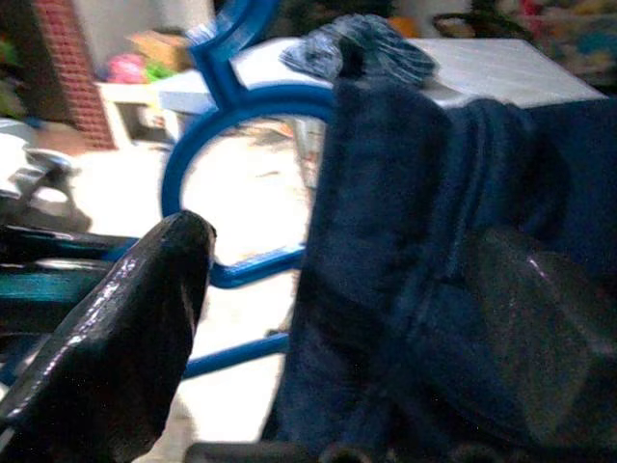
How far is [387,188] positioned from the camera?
0.11 m

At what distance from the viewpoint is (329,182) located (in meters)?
0.11

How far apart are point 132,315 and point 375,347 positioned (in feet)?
0.23

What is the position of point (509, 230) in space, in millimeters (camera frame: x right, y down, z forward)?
(46, 1, 91)

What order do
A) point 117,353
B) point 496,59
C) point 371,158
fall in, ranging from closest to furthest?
point 117,353 < point 371,158 < point 496,59

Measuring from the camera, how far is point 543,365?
0.07 m

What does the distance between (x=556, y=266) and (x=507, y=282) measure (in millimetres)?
10

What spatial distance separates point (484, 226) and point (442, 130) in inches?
1.09

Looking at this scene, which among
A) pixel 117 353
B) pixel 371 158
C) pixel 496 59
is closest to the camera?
pixel 117 353

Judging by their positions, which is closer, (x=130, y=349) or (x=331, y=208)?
(x=130, y=349)

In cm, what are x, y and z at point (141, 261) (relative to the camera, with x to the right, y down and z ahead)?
(-3.0, 0.6, 7.0)

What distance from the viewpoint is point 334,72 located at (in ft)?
2.36

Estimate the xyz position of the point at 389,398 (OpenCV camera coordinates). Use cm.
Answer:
(2.3, 5.0, 11.3)

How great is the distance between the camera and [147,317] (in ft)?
0.22

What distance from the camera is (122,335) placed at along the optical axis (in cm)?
6.0

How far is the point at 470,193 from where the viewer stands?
0.10 metres

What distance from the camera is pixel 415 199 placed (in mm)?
106

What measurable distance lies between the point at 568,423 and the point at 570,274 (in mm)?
25

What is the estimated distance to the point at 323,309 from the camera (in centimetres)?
11.6

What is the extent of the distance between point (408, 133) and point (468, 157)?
0.056 ft

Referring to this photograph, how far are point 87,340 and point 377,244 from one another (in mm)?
73

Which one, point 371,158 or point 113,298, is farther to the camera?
point 371,158

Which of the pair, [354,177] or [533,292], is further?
[354,177]
